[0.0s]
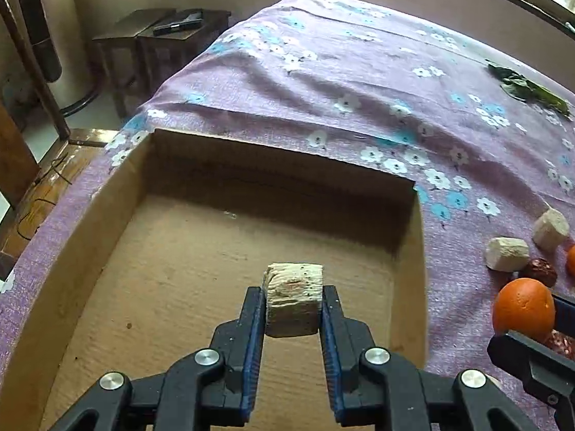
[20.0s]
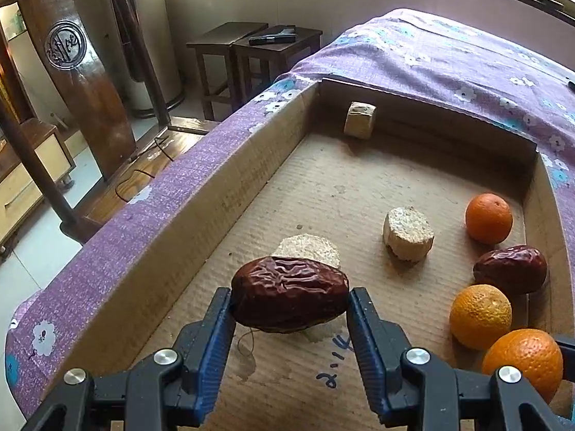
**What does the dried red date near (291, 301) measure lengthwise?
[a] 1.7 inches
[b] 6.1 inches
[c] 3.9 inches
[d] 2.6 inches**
[a]

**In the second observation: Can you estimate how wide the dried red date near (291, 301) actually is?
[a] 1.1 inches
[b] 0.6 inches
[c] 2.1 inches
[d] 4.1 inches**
[a]

